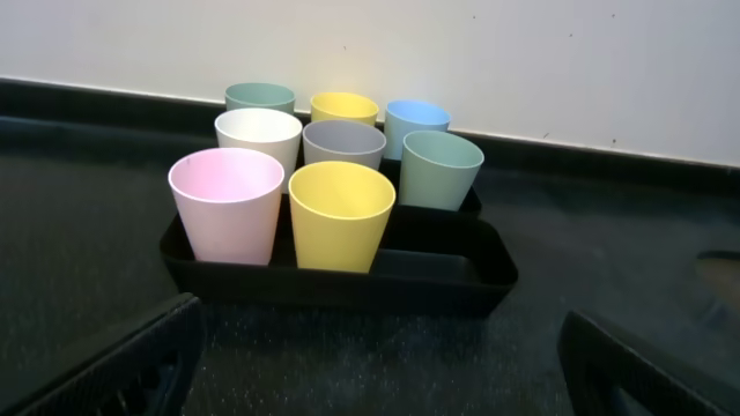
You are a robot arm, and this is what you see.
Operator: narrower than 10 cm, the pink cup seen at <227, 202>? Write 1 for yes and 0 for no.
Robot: 1
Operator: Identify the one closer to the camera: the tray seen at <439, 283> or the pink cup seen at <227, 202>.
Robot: The pink cup.
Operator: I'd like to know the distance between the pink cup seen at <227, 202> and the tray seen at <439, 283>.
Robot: 6.1 in.
